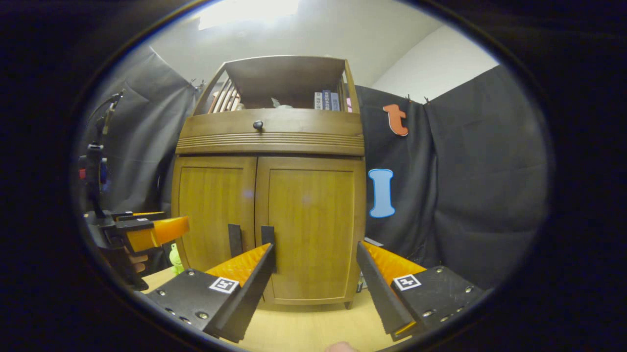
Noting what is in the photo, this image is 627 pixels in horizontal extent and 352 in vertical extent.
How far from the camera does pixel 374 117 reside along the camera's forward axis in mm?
1029

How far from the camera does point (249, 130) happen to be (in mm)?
361

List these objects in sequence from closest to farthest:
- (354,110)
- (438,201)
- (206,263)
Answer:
(206,263) → (354,110) → (438,201)

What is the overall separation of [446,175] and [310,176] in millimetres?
894

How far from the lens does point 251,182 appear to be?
1.159 feet

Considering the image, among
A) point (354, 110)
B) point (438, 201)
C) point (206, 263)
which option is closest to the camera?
point (206, 263)

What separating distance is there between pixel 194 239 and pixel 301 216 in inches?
12.67

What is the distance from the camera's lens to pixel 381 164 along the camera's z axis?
970 millimetres

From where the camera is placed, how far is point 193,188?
1.082 feet

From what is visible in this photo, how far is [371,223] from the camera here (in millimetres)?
926

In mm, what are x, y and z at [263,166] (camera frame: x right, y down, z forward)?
(-123, -37, 361)

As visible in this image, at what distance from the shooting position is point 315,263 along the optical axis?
0.356 meters

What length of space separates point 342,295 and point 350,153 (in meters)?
0.476

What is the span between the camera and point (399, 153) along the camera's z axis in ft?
3.221

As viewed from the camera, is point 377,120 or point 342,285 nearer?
point 342,285

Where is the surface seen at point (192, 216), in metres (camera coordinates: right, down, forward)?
(-0.331, 0.114, 0.320)

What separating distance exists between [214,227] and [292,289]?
11.51 inches

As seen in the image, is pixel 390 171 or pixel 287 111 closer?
pixel 287 111

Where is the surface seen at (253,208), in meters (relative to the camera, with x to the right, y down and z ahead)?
(-0.145, 0.076, 0.347)

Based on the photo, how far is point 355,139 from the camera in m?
0.394

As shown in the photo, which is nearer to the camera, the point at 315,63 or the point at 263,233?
the point at 263,233

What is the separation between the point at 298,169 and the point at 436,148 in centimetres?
102.0

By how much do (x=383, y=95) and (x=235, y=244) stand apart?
61.57 inches
